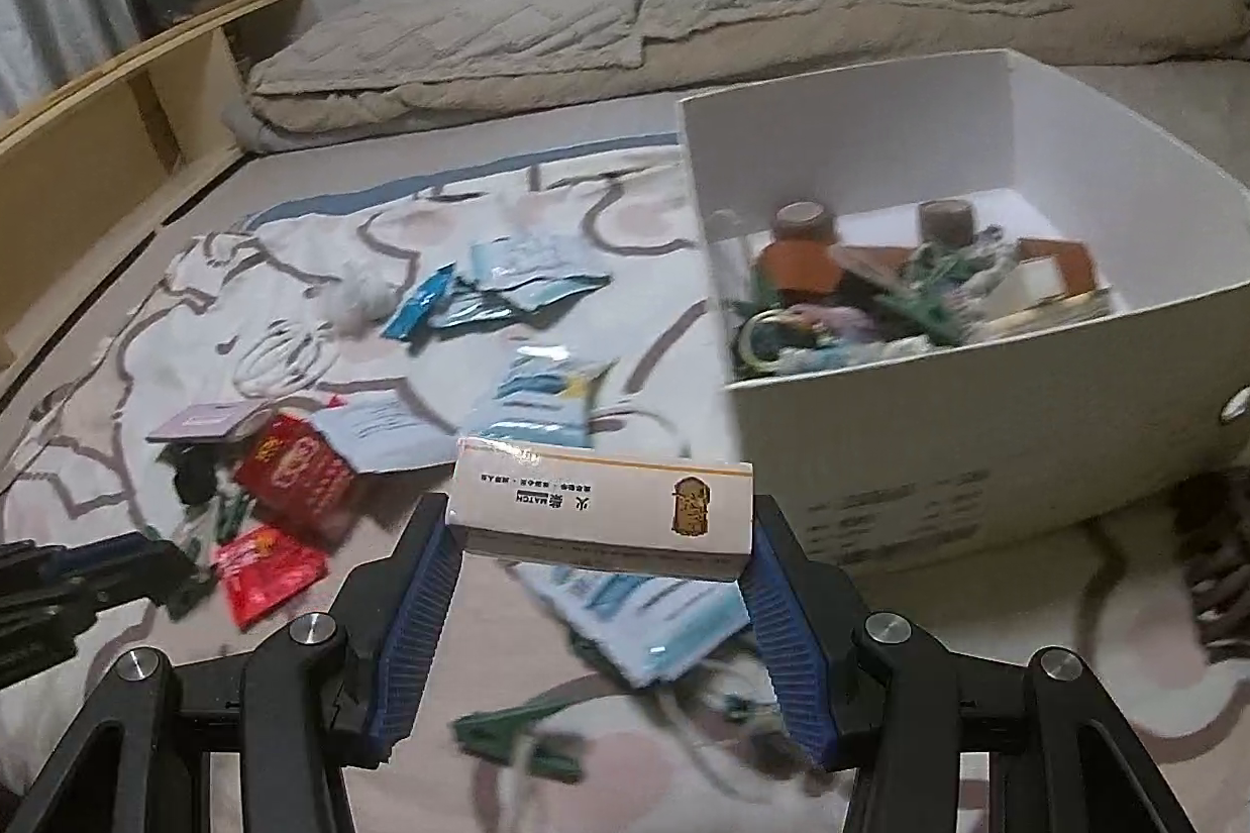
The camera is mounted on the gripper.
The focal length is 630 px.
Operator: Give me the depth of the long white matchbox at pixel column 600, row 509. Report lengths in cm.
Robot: 10.6
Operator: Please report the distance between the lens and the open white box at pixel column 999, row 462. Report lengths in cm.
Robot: 18.0
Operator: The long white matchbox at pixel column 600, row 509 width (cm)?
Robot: 2.0
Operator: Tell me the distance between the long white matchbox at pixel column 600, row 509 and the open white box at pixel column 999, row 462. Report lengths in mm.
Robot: 156
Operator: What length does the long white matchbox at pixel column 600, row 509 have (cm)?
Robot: 5.4
